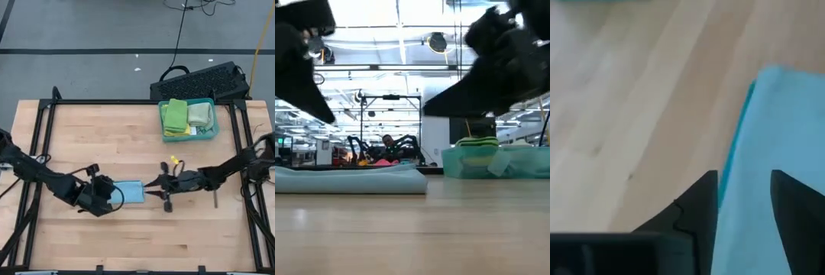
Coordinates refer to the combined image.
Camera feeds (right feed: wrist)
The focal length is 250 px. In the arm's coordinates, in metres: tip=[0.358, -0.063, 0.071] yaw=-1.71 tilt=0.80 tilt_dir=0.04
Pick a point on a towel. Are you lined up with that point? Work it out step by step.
Towel: pixel (805, 137)
Spot straight below the gripper: (758, 211)
Offset right in the picture ≈ 0.041 m
Offset up in the picture ≈ 0.055 m
Picture right, in the arm's axes = (cos(yaw), sin(yaw)) = (cos(-1.71), sin(-1.71)) = (-0.139, -0.990)
Picture up, in the arm's axes = (-sin(yaw), cos(yaw)) = (0.990, -0.139)
Move = offset right · picture right + offset up · picture up = 0.041 · (-0.139, -0.990) + 0.055 · (0.990, -0.139) = (0.049, -0.048) m
Goal = tip + move = (0.358, -0.063) + (0.049, -0.048) = (0.407, -0.111) m
Distance to move = √(0.049² + (-0.048)²) = 0.069 m
Lined up (within 0.02 m)? 0.069 ≥ 0.02, so no
